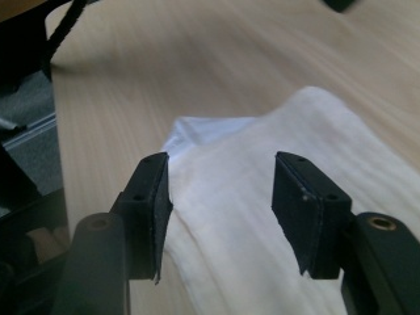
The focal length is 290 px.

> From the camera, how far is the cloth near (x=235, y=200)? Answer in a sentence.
The picture puts the cloth near (x=235, y=200) at a depth of 178 millimeters.
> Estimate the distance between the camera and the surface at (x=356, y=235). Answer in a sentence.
The picture puts the surface at (x=356, y=235) at a depth of 65 millimeters.
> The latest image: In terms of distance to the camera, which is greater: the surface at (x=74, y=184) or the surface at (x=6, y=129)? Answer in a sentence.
From the camera's viewpoint, the farther of the surface at (x=74, y=184) and the surface at (x=6, y=129) is the surface at (x=6, y=129).
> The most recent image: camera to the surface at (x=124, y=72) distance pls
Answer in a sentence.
Relative to the camera, the surface at (x=124, y=72) sits at a depth of 273 millimeters.
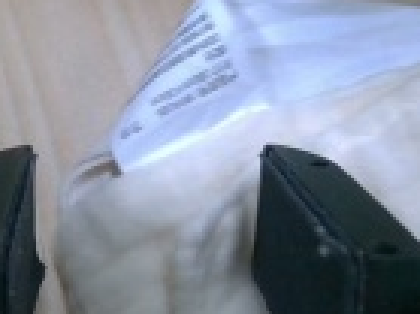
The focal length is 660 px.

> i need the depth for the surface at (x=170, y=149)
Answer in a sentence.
In this image, the depth of the surface at (x=170, y=149) is roughly 126 millimeters.
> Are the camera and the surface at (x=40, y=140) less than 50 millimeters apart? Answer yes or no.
No
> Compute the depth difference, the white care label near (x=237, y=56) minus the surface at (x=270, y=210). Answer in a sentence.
Compared with the surface at (x=270, y=210), the white care label near (x=237, y=56) is farther from the lens by 42 millimeters.
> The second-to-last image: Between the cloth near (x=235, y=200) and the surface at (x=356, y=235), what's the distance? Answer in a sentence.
A straight line from the cloth near (x=235, y=200) to the surface at (x=356, y=235) would be 115 millimeters long.
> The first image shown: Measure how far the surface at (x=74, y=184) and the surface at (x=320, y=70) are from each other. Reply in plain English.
Straight-line distance, the surface at (x=74, y=184) to the surface at (x=320, y=70): 208 millimeters.
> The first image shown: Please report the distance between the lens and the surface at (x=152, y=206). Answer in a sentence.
From where the picture was taken, the surface at (x=152, y=206) is about 72 millimeters away.
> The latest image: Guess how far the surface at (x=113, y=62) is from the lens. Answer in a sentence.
The surface at (x=113, y=62) sits 137 millimeters from the camera.
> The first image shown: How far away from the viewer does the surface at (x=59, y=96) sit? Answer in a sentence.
The surface at (x=59, y=96) is at a depth of 273 millimeters.
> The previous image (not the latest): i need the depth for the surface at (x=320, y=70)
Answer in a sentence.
From where the picture was taken, the surface at (x=320, y=70) is about 223 millimeters away.
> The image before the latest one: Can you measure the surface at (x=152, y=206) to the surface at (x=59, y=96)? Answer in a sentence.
The distance from the surface at (x=152, y=206) to the surface at (x=59, y=96) is 252 millimeters.
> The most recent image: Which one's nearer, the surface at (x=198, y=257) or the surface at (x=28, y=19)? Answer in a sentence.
Of the two, the surface at (x=198, y=257) and the surface at (x=28, y=19), the one nearest the camera is the surface at (x=198, y=257).
